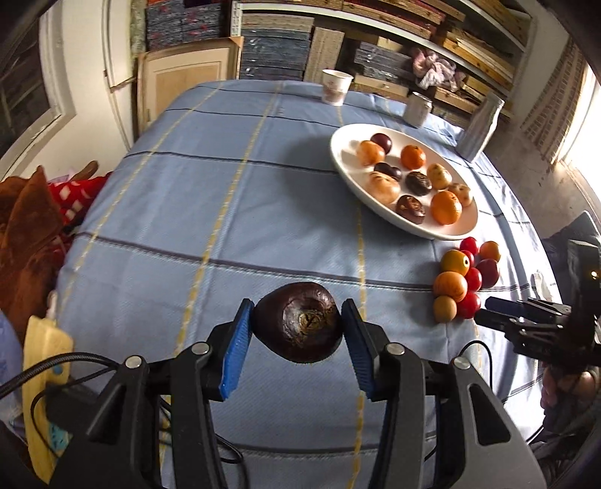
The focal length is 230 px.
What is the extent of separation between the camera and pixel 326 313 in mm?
106

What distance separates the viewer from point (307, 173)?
1.004 ft

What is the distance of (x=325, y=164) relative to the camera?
324 mm

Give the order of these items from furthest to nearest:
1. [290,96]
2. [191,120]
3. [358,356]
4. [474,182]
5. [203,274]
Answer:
[290,96]
[474,182]
[191,120]
[203,274]
[358,356]

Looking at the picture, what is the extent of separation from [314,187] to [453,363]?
0.262 meters

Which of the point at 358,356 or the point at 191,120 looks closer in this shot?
the point at 358,356

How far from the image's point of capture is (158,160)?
0.282 meters

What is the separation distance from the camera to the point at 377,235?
0.855 ft

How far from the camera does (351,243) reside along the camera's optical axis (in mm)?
249

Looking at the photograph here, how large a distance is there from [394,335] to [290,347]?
0.143m

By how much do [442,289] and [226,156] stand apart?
326 mm

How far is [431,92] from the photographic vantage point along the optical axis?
978mm

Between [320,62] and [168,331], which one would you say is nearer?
[168,331]

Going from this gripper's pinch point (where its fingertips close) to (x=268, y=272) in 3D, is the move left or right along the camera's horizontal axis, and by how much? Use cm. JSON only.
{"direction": "left", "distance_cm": 2.7}

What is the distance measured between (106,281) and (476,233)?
20.19 inches

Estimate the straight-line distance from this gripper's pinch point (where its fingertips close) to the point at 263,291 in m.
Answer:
0.081

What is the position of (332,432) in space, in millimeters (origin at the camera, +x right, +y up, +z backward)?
(28, -148, -141)

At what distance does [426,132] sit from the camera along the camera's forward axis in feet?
1.639

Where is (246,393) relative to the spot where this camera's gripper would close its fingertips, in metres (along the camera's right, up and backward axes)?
(-0.040, -0.079, -0.023)

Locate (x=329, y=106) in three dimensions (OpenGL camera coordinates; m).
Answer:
(0.079, 0.340, -0.476)

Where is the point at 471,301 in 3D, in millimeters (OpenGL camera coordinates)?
(192, -59, -197)

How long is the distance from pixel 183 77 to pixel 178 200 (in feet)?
4.029

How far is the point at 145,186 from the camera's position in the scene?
0.254 metres

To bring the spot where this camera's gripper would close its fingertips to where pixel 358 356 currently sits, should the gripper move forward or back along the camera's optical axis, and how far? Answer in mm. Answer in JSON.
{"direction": "back", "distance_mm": 46}

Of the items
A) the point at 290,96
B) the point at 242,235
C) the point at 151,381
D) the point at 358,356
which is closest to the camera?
the point at 151,381

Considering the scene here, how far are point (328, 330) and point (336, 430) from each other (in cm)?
11.7

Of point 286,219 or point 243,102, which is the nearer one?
point 286,219
